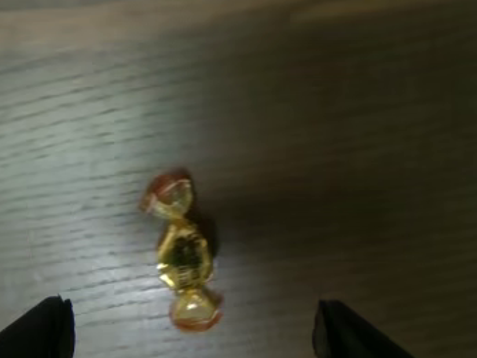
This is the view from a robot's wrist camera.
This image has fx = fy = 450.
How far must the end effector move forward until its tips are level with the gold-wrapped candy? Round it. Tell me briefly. About 5 centimetres, forward only.
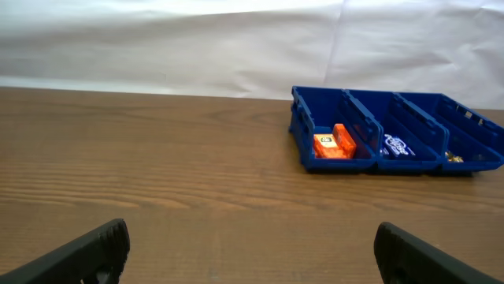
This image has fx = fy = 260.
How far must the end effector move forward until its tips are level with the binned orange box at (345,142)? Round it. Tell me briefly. About 29 centimetres, forward only.
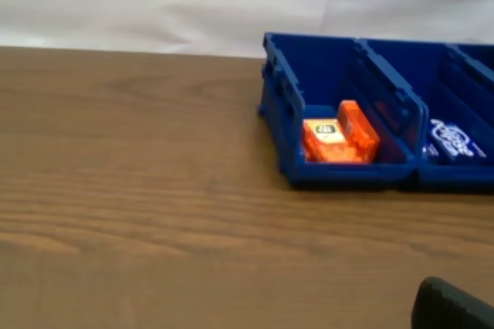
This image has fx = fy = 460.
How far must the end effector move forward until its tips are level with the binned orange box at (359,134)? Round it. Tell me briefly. About 29 centimetres, forward only.
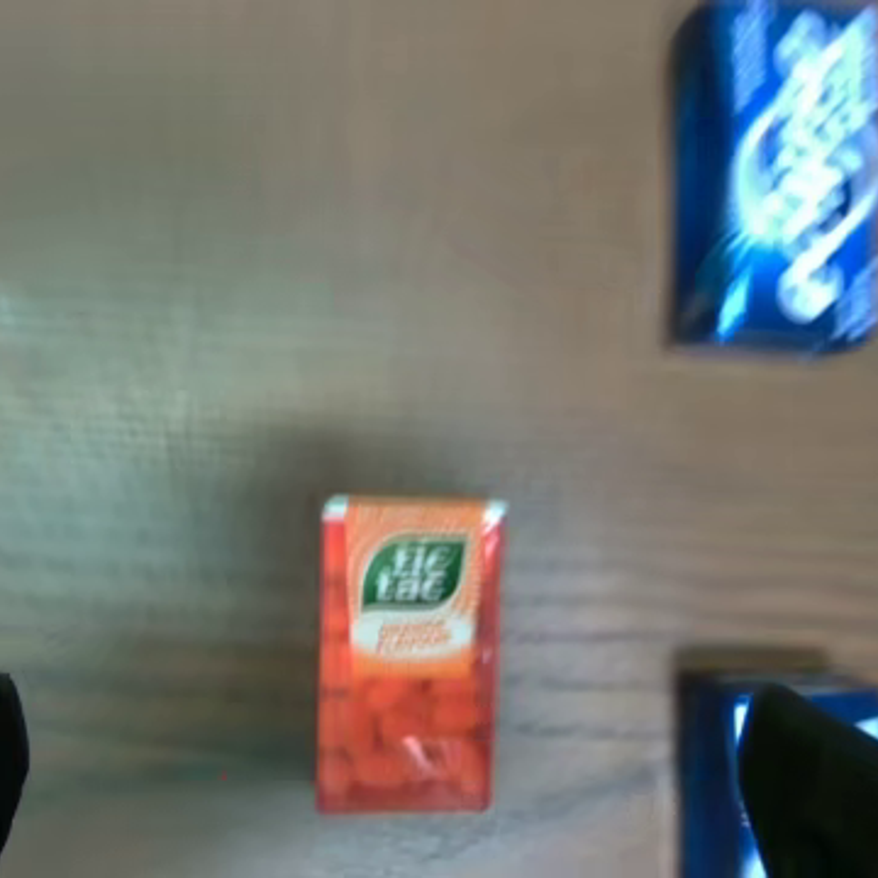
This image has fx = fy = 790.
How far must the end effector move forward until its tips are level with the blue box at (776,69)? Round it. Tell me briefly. About 13 centimetres, forward only.
